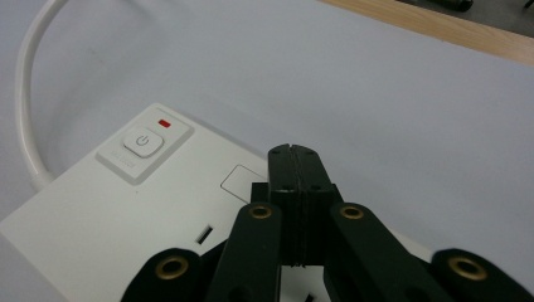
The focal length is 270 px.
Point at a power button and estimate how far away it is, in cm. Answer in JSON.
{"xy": [144, 141], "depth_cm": 12.7}
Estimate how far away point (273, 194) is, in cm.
7.9
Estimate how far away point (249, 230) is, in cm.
6.5
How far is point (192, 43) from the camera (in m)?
0.22
